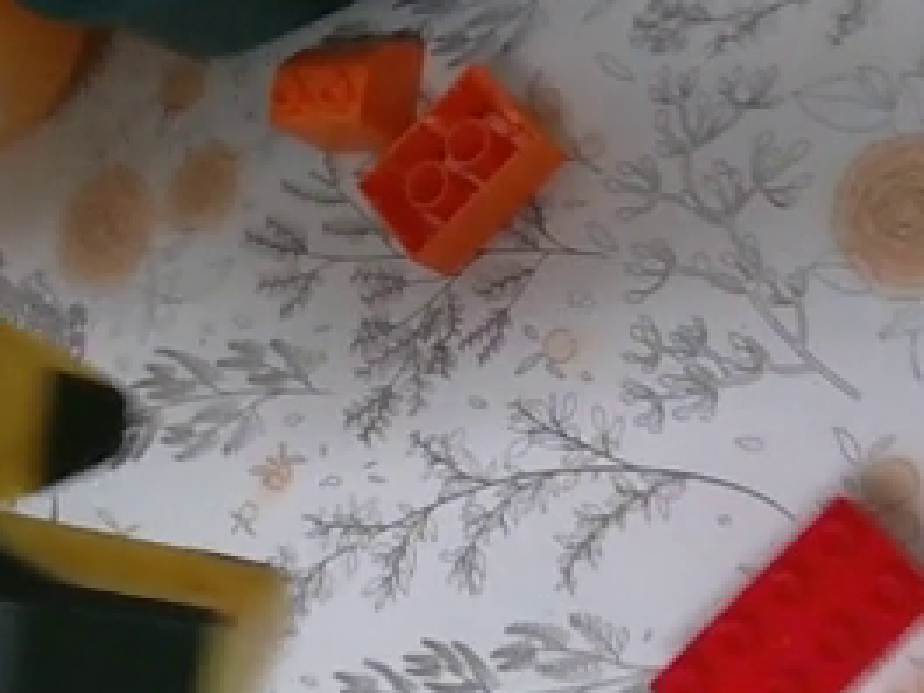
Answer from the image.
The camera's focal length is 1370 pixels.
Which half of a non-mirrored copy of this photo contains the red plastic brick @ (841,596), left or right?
right

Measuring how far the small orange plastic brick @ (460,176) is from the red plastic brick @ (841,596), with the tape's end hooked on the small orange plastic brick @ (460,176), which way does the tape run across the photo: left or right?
right

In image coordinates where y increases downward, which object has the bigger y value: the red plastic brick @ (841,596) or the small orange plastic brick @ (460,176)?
the red plastic brick

